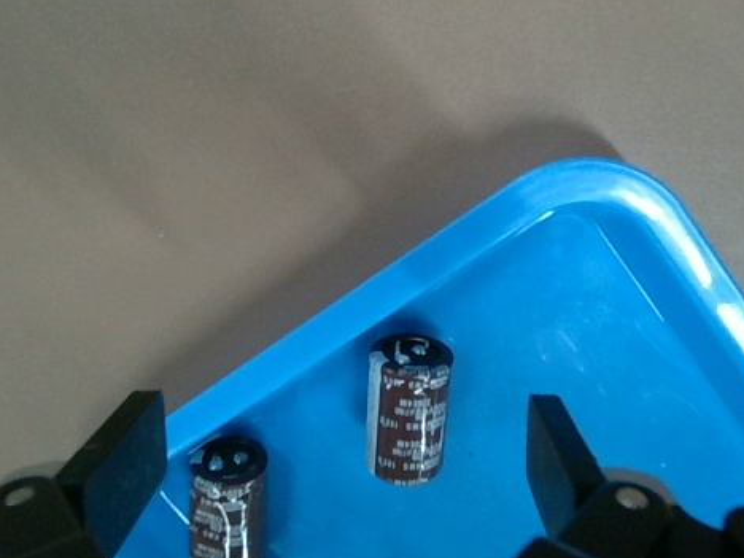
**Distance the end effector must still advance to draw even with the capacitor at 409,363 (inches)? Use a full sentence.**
Along where the gripper points, the separation between its tips and the capacitor at 409,363 is 2.0 in.

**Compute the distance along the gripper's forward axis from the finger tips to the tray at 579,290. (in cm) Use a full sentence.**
In the pointing direction, the distance still to close between the jaws and the tray at 579,290 is 6.3 cm.

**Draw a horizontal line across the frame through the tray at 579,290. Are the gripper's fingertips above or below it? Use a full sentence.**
The gripper's fingertips appear below the tray at 579,290 in the frame.

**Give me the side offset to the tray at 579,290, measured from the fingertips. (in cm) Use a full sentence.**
Measured sideways from the fingers, the position of the tray at 579,290 is 8.1 cm to the right.

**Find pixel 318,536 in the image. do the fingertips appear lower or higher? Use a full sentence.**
In the image, the fingertips appear higher than pixel 318,536.

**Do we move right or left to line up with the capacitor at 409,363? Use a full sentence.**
The lateral correction needed for the capacitor at 409,363 is to the right.

